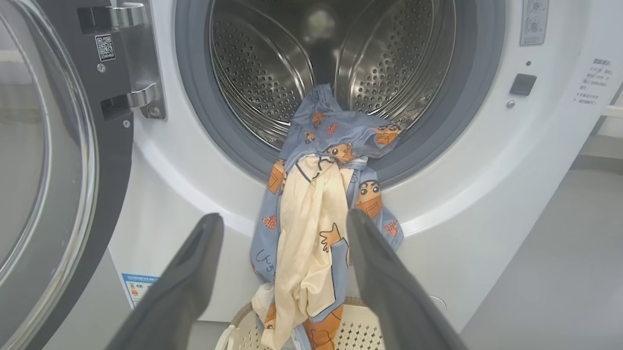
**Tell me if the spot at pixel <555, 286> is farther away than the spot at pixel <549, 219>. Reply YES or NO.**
NO.

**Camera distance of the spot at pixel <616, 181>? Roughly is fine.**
1269 mm.

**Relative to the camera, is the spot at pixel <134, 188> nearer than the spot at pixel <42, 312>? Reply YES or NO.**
NO.

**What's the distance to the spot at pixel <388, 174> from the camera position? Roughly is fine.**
395 mm.

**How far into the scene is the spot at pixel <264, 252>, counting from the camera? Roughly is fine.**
380 mm.

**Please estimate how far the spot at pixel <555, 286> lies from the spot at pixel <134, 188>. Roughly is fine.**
911 mm.

